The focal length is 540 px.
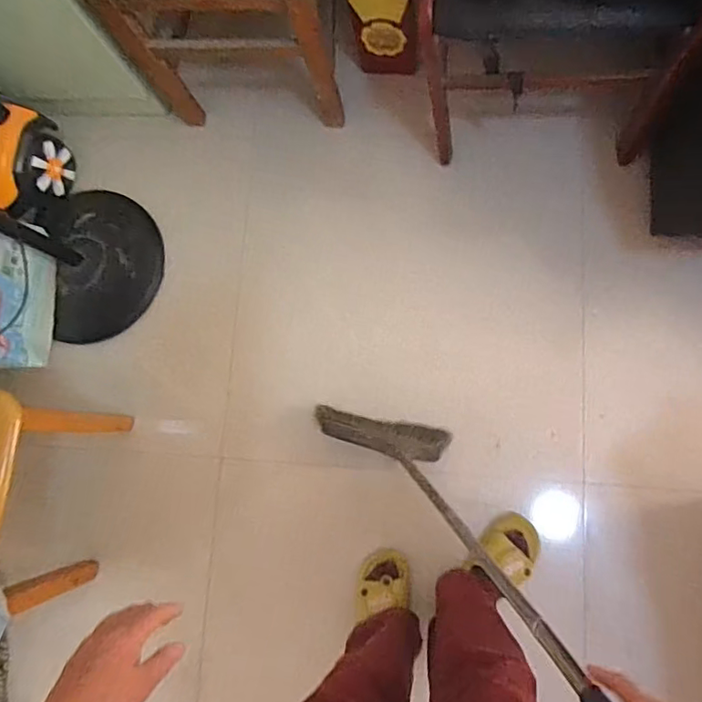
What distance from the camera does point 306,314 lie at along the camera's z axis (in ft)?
4.152

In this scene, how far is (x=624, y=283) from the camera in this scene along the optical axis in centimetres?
113.5

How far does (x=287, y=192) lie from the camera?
4.273 feet

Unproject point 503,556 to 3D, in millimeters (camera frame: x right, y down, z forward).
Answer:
(297, 395, 1040)

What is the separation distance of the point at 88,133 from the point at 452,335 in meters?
0.995

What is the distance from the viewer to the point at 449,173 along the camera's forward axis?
48.88 inches

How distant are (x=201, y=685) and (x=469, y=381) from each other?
0.839m

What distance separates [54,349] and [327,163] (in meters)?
0.768

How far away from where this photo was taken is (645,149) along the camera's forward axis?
1065 millimetres

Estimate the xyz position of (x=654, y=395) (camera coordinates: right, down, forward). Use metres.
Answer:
(0.636, 0.091, 1.111)

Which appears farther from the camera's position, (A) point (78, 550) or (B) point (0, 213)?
(A) point (78, 550)

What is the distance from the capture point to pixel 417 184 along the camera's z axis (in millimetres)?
1259

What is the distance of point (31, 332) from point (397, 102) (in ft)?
3.192

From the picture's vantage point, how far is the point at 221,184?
1.311m

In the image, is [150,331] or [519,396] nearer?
[519,396]

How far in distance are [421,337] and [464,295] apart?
13.9cm

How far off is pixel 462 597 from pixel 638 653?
0.413 metres

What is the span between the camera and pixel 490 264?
1233mm

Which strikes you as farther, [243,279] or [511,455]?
[243,279]

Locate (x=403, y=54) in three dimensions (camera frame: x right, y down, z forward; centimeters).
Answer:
(12.0, -66.8, 120.1)

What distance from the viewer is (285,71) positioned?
1280 mm
